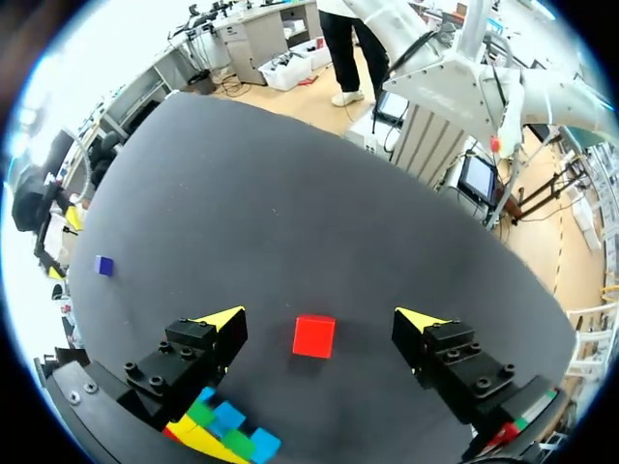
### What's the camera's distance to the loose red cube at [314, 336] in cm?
Looks like 14.5 cm.

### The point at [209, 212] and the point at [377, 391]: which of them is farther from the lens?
The point at [209, 212], I'd say.

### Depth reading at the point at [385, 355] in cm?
It's 16.1 cm away.

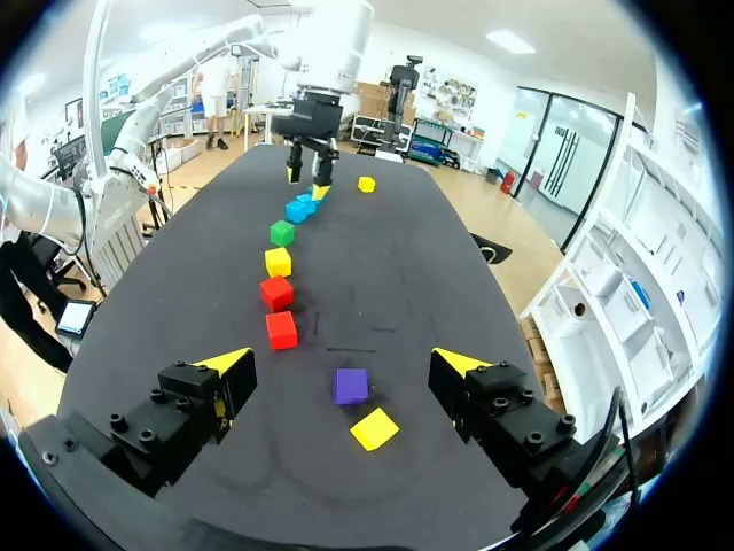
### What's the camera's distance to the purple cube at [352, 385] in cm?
Looks like 21.3 cm.

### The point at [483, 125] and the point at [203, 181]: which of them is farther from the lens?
The point at [483, 125], I'd say.

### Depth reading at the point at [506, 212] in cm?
It's 301.5 cm away.

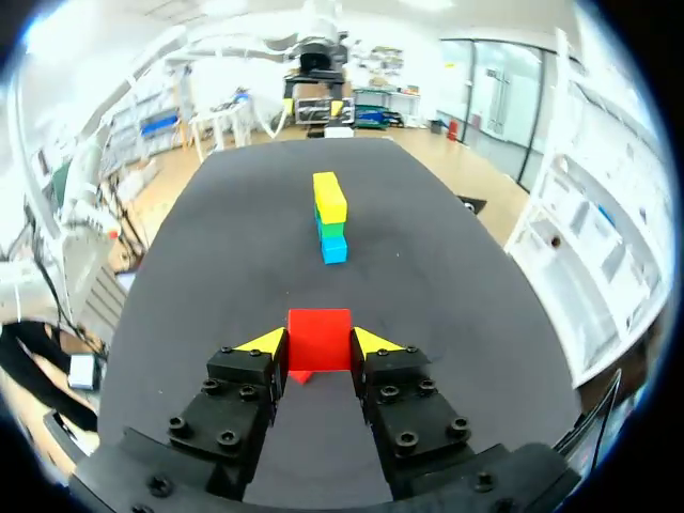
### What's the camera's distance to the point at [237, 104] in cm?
Looks like 208.8 cm.

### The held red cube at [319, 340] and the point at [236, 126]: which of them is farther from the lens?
The point at [236, 126], I'd say.

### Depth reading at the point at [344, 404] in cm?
It's 18.5 cm away.

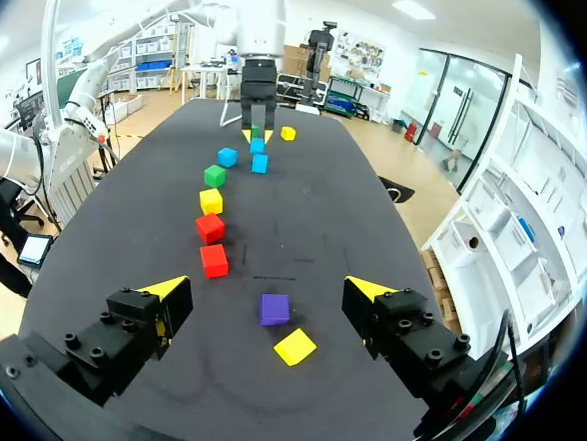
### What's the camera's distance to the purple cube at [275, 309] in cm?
Looks like 21.8 cm.

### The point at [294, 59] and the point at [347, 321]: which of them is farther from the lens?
The point at [294, 59], I'd say.

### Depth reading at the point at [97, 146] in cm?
It's 45.5 cm away.

